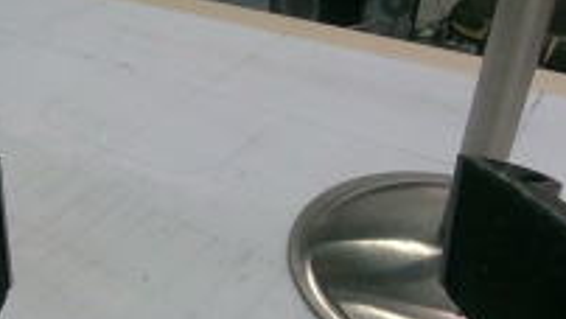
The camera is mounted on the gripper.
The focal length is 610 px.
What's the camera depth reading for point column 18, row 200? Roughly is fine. 31 centimetres
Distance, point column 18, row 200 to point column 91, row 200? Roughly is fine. 4 centimetres
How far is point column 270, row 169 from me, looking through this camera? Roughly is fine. 36 centimetres
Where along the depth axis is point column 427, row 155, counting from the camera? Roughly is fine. 38 centimetres
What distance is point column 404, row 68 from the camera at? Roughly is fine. 49 centimetres
